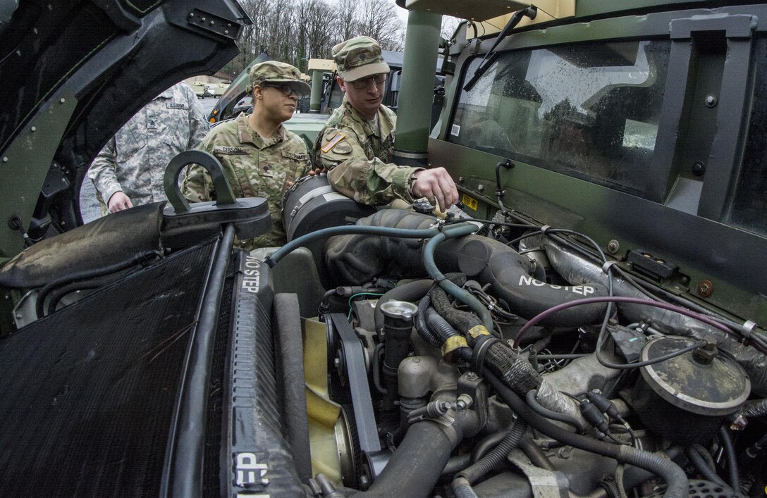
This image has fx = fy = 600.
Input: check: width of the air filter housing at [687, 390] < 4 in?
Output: no
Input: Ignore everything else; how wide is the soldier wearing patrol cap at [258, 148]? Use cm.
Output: Looks like 40.5 cm.
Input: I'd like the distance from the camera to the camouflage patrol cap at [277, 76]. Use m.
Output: Around 2.259 m.
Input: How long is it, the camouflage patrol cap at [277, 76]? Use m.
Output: Maybe 0.238 m.
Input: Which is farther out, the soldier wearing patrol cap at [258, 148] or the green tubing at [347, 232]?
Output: My answer is the soldier wearing patrol cap.
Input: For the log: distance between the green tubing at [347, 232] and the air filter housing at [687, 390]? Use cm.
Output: Around 83.2 cm, point to point.
